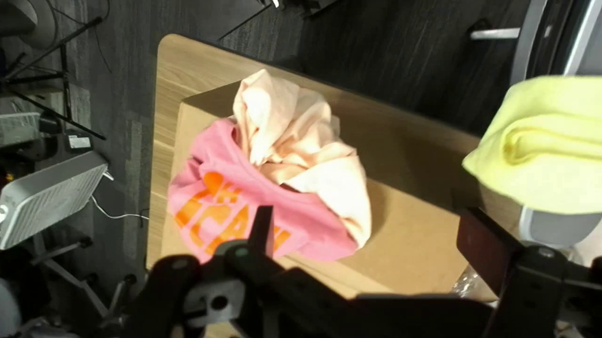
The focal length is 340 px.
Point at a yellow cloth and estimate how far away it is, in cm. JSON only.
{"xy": [555, 145], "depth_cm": 27.7}
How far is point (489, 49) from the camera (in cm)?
119.5
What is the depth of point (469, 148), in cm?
65.1
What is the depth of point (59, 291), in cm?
277.7
